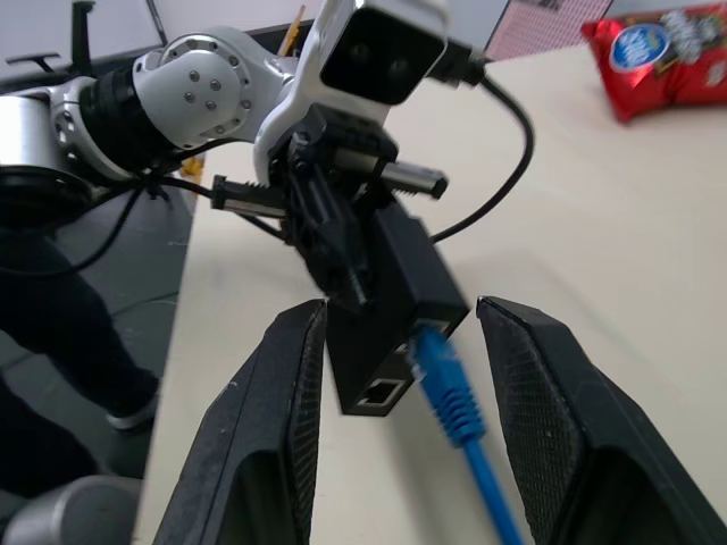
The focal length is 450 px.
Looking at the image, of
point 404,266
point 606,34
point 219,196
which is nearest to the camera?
point 404,266

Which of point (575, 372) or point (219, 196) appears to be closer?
point (575, 372)

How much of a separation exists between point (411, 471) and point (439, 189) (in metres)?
0.136

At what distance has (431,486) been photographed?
0.208m

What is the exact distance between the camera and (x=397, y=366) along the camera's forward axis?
145 mm

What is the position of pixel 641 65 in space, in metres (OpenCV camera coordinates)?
(0.295, -0.216, 0.458)

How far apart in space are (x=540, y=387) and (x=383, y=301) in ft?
0.250

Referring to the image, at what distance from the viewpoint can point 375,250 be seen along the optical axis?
0.152 metres

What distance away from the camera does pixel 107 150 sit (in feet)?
0.853

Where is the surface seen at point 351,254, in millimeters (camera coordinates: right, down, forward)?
(-2, -6, 142)

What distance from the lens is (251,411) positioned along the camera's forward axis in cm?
6.2

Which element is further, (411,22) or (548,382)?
(411,22)

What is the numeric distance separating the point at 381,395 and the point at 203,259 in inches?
9.63

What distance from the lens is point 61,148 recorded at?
261 mm

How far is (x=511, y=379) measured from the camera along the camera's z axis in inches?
3.18

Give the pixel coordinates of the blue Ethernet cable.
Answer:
[451,393]

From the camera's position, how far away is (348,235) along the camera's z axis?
0.145 m

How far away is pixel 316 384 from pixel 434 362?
6.0 cm
